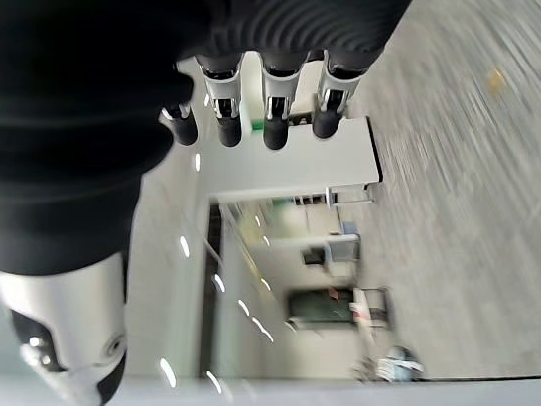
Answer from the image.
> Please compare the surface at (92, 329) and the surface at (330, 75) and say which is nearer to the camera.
the surface at (92, 329)
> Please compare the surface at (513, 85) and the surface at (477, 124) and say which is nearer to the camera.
the surface at (513, 85)
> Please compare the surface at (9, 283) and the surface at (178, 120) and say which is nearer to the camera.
the surface at (9, 283)
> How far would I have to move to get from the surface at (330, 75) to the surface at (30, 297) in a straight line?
about 123 mm
